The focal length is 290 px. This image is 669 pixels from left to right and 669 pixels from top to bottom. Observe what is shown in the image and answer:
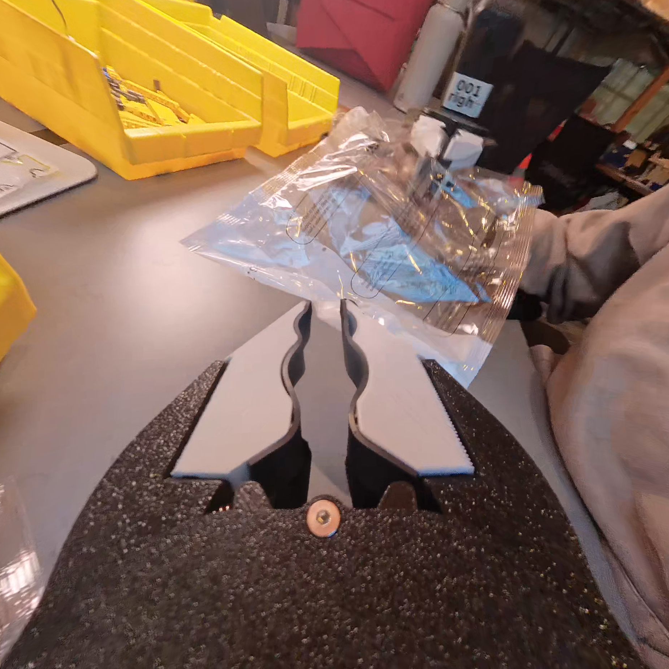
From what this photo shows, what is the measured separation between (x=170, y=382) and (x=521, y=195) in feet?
0.987

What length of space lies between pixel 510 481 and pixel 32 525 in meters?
0.194

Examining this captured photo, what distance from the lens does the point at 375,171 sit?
200 mm

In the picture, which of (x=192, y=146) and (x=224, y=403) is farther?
(x=192, y=146)

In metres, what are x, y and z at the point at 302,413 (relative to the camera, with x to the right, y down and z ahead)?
(-0.023, 0.057, 0.210)

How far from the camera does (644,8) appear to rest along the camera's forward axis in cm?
410.8

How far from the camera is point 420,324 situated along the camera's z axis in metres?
0.169

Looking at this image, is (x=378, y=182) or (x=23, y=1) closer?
(x=378, y=182)

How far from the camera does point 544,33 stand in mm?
4548

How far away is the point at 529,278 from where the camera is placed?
15.55 inches

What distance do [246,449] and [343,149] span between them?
21.7 cm

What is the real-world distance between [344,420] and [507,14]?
0.359m

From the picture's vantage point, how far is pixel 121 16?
1.299 ft

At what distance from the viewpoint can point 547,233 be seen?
1.256 ft

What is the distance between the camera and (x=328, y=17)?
0.772m

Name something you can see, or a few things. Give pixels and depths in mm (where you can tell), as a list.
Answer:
- beige sleeve [603, 326]: 301 mm
- grey table [136, 326]: 207 mm
- clear plastic bag [379, 243]
- red bin [360, 34]: 782 mm
- white bottle [431, 53]: 717 mm

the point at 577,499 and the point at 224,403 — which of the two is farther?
the point at 577,499

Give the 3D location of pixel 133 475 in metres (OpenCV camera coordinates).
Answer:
(-0.043, 0.030, 0.062)
